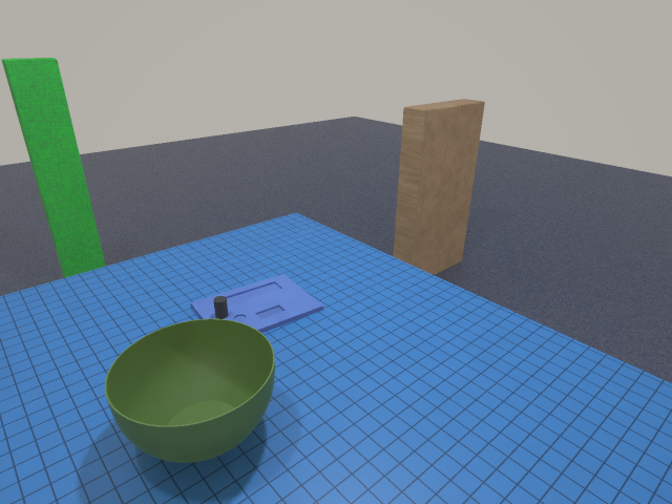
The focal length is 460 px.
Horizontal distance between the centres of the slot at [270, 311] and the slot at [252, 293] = 7.2 cm
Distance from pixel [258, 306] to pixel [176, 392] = 22.8 cm
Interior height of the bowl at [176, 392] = 9.6 cm
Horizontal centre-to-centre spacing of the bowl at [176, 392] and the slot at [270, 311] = 24.7 cm
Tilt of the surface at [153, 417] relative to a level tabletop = 45°
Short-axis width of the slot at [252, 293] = 3.1 cm
